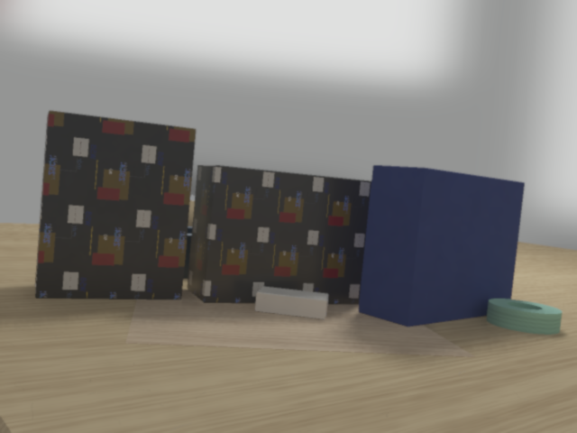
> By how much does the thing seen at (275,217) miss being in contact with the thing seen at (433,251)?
~2.5 cm
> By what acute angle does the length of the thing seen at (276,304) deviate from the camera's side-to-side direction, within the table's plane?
~7°
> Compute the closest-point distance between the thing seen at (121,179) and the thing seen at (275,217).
~1.7 cm
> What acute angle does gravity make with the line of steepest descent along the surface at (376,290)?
~0°
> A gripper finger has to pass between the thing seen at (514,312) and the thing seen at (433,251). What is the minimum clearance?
~0.5 cm
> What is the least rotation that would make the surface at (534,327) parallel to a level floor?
~90°
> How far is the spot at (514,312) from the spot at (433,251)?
~9.9 cm
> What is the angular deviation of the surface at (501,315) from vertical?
~0°
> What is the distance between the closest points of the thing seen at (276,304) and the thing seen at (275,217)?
~0.4 cm
